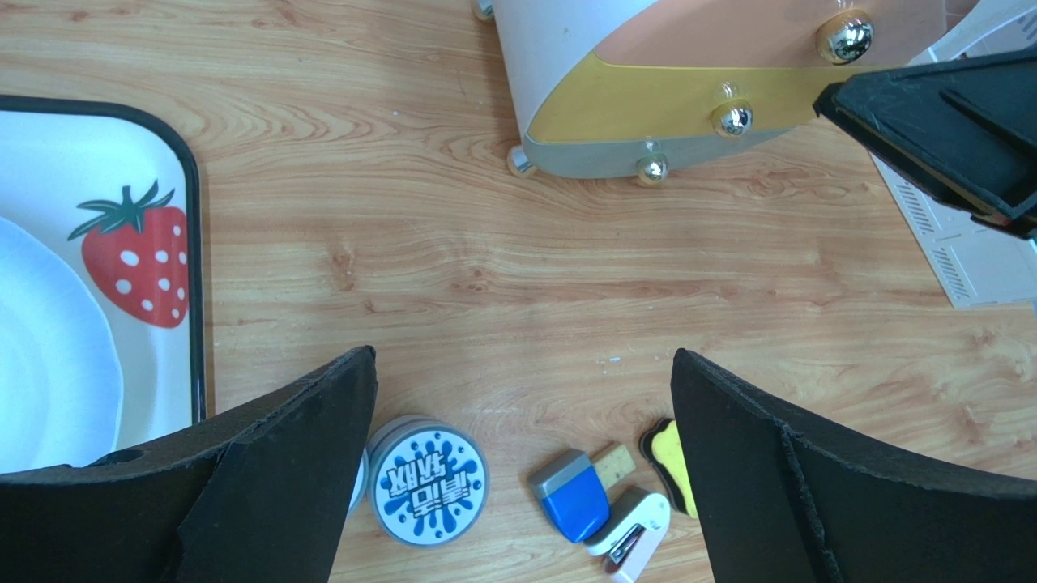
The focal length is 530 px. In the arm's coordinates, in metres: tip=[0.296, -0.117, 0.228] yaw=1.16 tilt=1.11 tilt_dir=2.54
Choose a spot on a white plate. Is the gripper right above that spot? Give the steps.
White plate: at (49, 352)
Where the gripper would land: (406, 385)
Offset right in the picture ≈ -0.179 m
Offset up in the picture ≈ 0.009 m
Picture right, in the arm's axes = (cos(yaw), sin(yaw)) = (cos(1.16), sin(1.16)) = (0.399, 0.917)
Picture up, in the arm's axes = (-sin(yaw), cos(yaw)) = (-0.917, 0.399)
Move = offset right × picture right + offset up × picture up = -0.179 × (0.399, 0.917) + 0.009 × (-0.917, 0.399) = (-0.080, -0.161) m
Target = tip + move = (0.296, -0.117) + (-0.080, -0.161) = (0.216, -0.278) m
Length of the move = √((-0.080)² + (-0.161)²) = 0.180 m
Lined up (within 0.02 m)? 0.180 ≥ 0.02, so no
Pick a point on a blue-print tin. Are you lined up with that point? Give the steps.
Blue-print tin: at (426, 480)
Where the gripper would land: (406, 385)
Offset right in the picture ≈ 0.004 m
Offset up in the picture ≈ -0.052 m
Picture right, in the arm's axes = (cos(yaw), sin(yaw)) = (cos(1.16), sin(1.16)) = (0.399, 0.917)
Picture up, in the arm's axes = (-sin(yaw), cos(yaw)) = (-0.917, 0.399)
Move = offset right × picture right + offset up × picture up = 0.004 × (0.399, 0.917) + (-0.052) × (-0.917, 0.399) = (0.049, -0.017) m
Target = tip + move = (0.296, -0.117) + (0.049, -0.017) = (0.345, -0.134) m
Length of the move = √(0.049² + (-0.017)²) = 0.052 m
Lined up (within 0.02 m)? 0.052 ≥ 0.02, so no
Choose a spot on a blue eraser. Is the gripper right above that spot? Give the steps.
Blue eraser: at (572, 495)
Where the gripper would land: (406, 385)
Offset right in the picture ≈ 0.113 m
Offset up in the picture ≈ -0.073 m
Picture right, in the arm's axes = (cos(yaw), sin(yaw)) = (cos(1.16), sin(1.16)) = (0.399, 0.917)
Picture up, in the arm's axes = (-sin(yaw), cos(yaw)) = (-0.917, 0.399)
Move = offset right × picture right + offset up × picture up = 0.113 × (0.399, 0.917) + (-0.073) × (-0.917, 0.399) = (0.112, 0.074) m
Target = tip + move = (0.296, -0.117) + (0.112, 0.074) = (0.408, -0.043) m
Length of the move = √(0.112² + 0.074²) = 0.134 m
Lined up (within 0.02 m)? 0.134 ≥ 0.02, so no
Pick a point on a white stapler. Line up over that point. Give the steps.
White stapler: at (633, 529)
Where the gripper would land: (406, 385)
Offset right in the picture ≈ 0.160 m
Offset up in the picture ≈ -0.097 m
Picture right, in the arm's axes = (cos(yaw), sin(yaw)) = (cos(1.16), sin(1.16)) = (0.399, 0.917)
Picture up, in the arm's axes = (-sin(yaw), cos(yaw)) = (-0.917, 0.399)
Move = offset right × picture right + offset up × picture up = 0.160 × (0.399, 0.917) + (-0.097) × (-0.917, 0.399) = (0.153, 0.108) m
Target = tip + move = (0.296, -0.117) + (0.153, 0.108) = (0.449, -0.009) m
Length of the move = √(0.153² + 0.108²) = 0.187 m
Lined up before moving (within 0.02 m)? 0.187 ≥ 0.02, so no
